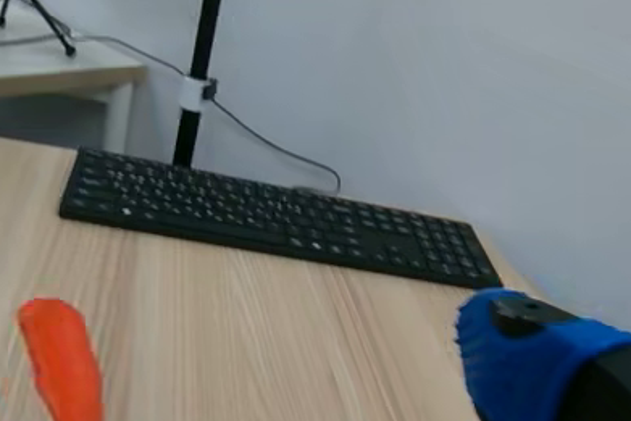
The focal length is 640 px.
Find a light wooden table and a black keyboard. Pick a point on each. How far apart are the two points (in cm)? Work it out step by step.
Light wooden table: pixel (283, 395), depth ~ 41.5 cm
Black keyboard: pixel (267, 220), depth ~ 59.2 cm
Offset across the image ~ 13.7 cm
Depth offset = 59.2 - 41.5 = 17.7 cm
Straight-line distance = sqrt(offset across the image**2 + depth offset**2) = sqrt(13.7**2 + 17.7**2) = 22.4 cm
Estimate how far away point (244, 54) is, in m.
0.844
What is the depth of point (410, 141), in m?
0.767
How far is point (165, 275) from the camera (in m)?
0.500
